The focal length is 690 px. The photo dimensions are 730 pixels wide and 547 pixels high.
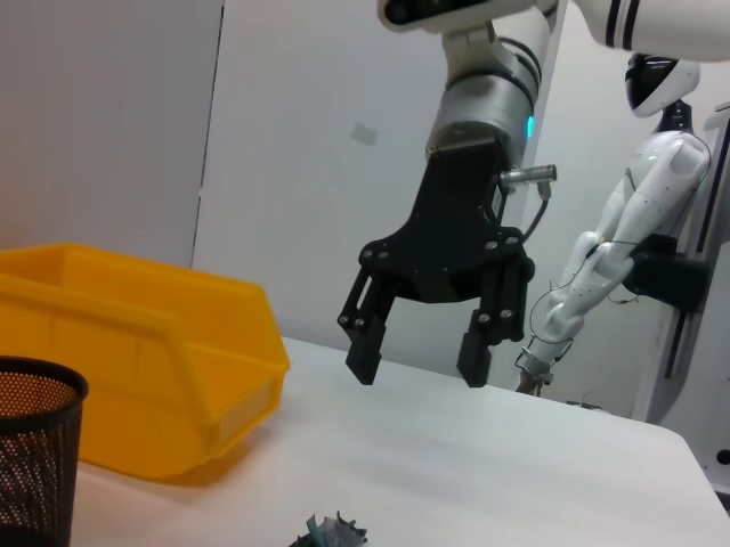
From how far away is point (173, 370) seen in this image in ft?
1.433

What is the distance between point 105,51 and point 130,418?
1.176 ft

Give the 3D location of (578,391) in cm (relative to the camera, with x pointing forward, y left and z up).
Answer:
(236.0, -74.5, -38.9)

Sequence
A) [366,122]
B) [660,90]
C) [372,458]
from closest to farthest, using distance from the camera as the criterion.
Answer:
1. [372,458]
2. [366,122]
3. [660,90]

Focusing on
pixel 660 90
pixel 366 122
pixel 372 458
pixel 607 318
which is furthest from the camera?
pixel 607 318

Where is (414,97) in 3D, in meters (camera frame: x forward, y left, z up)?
(0.814, -0.066, 0.210)

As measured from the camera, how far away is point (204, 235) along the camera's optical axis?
886 mm

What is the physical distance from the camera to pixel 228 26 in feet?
2.739

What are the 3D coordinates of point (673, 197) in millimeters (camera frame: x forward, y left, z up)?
(1792, -806, 202)

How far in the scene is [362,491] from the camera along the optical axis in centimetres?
50.5

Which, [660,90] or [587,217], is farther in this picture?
[587,217]

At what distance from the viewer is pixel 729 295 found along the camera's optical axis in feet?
5.878

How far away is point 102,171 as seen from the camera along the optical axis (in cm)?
66.9

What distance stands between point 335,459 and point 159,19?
475mm

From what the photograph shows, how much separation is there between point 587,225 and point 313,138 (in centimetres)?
172.5

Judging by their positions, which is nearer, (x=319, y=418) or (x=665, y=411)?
(x=319, y=418)

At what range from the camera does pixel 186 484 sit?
1.553 feet

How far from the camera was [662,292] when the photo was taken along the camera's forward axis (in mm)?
1860

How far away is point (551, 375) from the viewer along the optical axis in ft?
6.477

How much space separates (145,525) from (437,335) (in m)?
0.497

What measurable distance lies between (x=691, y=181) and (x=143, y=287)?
159.6 cm

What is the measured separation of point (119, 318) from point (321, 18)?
1.676ft

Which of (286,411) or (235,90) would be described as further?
(235,90)
